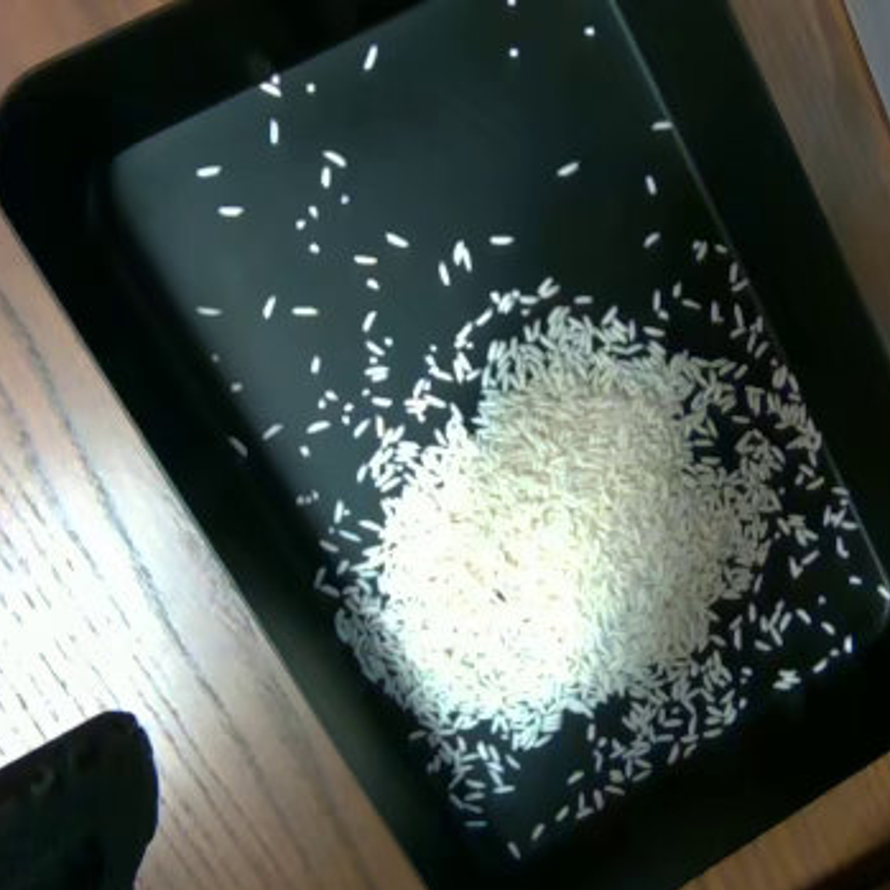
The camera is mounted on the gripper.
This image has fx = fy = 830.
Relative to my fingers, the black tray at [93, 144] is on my left.
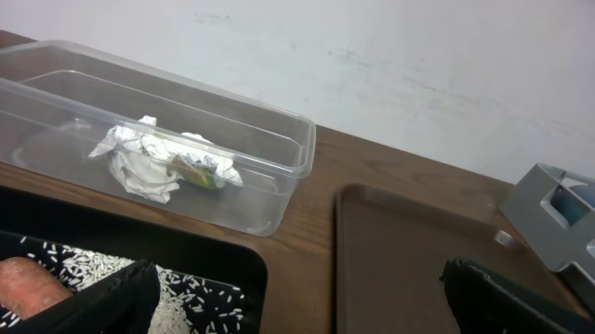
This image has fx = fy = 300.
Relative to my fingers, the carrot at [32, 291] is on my left.
